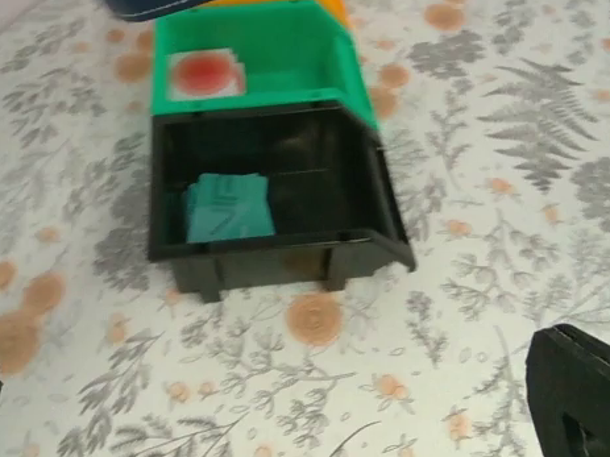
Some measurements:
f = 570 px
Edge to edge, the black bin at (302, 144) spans 12.5 cm.
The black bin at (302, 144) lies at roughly 46.1 cm from the camera.
